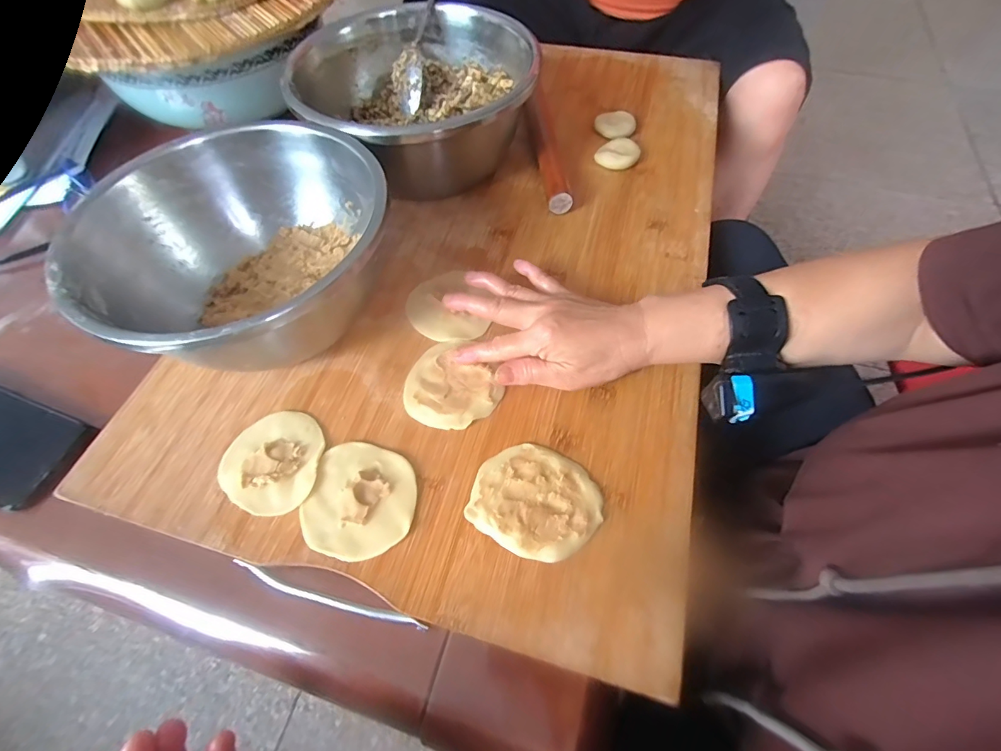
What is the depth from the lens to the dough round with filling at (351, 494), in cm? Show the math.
Edges: (356, 442), (356, 562)
True size parallel to the image plane ≈ 8.5 cm
Size in the image = 562 − 442 = 120 px
Focal length ≈ 440 px
Depth = focal length × true size / size in the image = 440 × 8.5 / 120 = 31.2 cm
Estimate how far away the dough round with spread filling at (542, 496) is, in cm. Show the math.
Edges: (481, 465), (588, 540)
True size parallel to the image plane ≈ 9.2 cm
Size in the image = √((588 − 481)² + (540 − 465)²) = 131 px
Depth = focal length × true size / size in the image = 440 × 9.2 / 131 = 30.9 cm
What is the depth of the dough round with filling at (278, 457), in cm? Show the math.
Edges: (218, 465), (318, 465)
True size parallel to the image plane ≈ 7.4 cm
Size in the image = 318 − 218 = 100 px
Depth = focal length × true size / size in the image = 440 × 7.4 / 100 = 32.6 cm
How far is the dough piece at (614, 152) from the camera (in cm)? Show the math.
Edges: (594, 155), (641, 154)
True size parallel to the image plane ≈ 5.4 cm
Size in the image = √((641 − 594)² + (155 − 154)²) = 47 px
Depth = focal length × true size / size in the image = 440 × 5.4 / 47 = 50.6 cm
